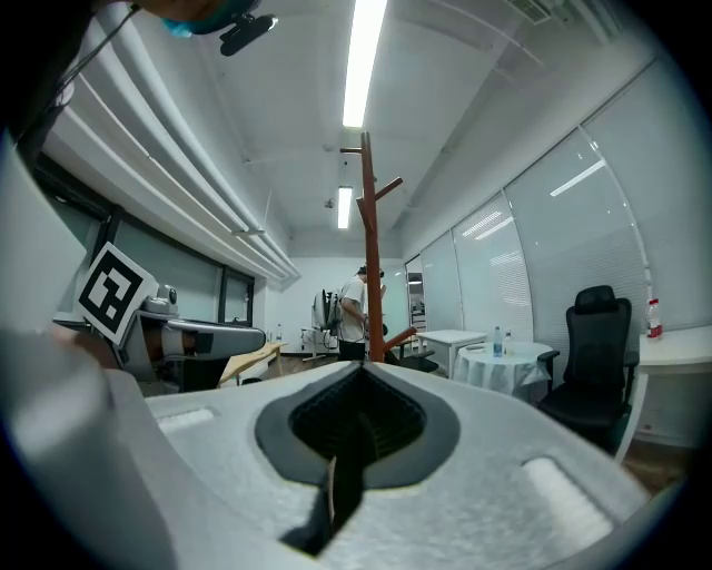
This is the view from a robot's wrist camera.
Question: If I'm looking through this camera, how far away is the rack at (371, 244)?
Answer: 0.413 m.

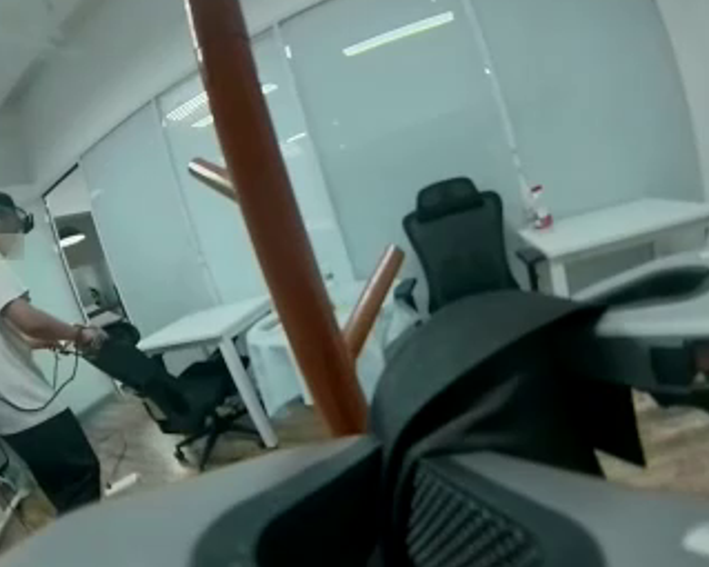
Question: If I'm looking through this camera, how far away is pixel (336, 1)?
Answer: 1.655 m.

